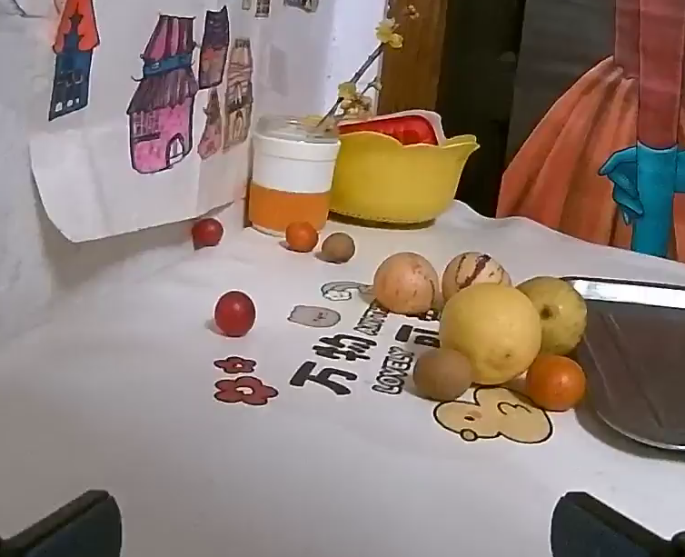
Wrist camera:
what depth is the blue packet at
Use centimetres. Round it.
No blue packet in view, so I can't say.
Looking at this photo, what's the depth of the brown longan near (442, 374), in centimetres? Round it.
In camera coordinates, the brown longan near (442, 374) has a depth of 34 centimetres.
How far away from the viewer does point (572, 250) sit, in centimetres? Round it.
Point (572, 250) appears at a camera distance of 75 centimetres.
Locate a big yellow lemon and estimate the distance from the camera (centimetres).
(489, 332), 35 centimetres
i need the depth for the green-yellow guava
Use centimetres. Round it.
Measured from the camera, the green-yellow guava is 38 centimetres away.
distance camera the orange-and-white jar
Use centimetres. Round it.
The orange-and-white jar appears at a camera distance of 63 centimetres.
